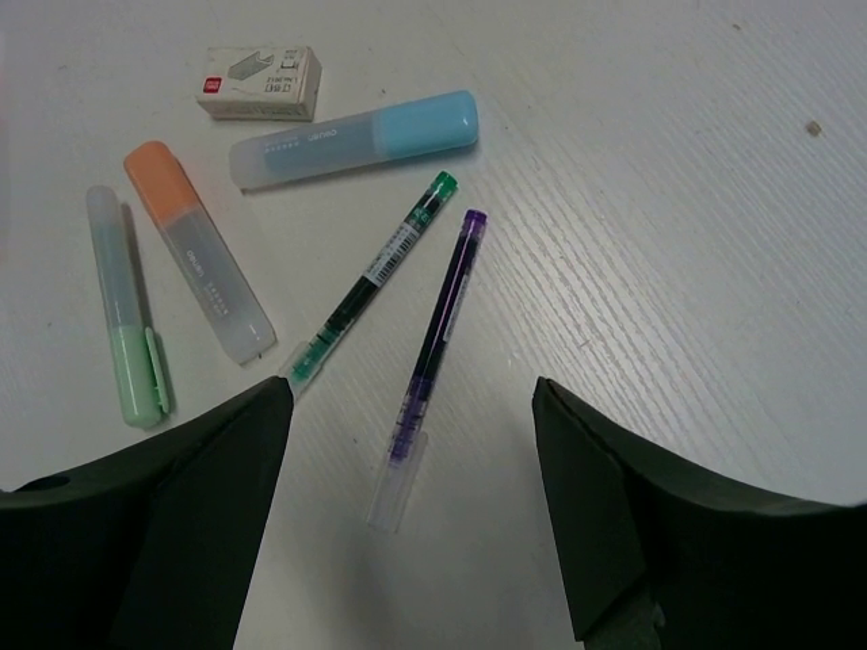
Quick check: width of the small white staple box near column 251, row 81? ~1.3 inches
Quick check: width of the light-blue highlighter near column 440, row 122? ~0.9 inches
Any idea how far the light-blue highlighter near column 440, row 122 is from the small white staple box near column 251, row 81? ~3.8 inches
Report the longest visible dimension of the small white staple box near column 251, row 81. ~2.2 inches
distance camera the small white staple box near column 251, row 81 ~9.8 inches
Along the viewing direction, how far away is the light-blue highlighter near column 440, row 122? ~8.9 inches
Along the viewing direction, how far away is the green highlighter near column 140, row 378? ~9.5 inches
